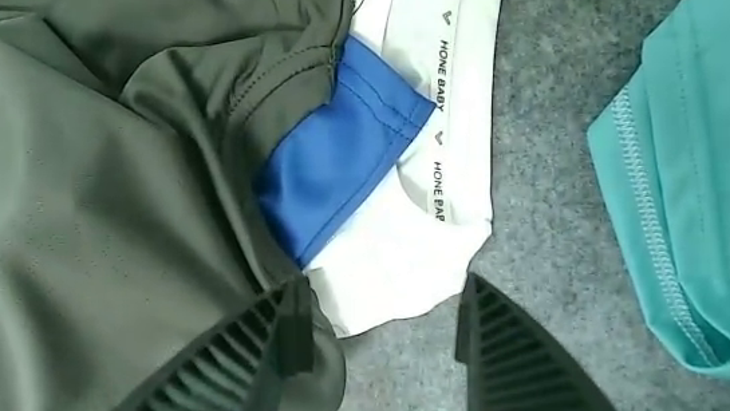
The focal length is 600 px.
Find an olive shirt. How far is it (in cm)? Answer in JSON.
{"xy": [67, 178], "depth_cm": 20.4}
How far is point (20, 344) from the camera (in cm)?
19.8
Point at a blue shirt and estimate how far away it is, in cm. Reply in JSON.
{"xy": [334, 151], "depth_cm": 24.4}
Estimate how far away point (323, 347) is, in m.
0.239
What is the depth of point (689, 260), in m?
0.241
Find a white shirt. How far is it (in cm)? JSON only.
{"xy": [442, 71], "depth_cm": 24.3}
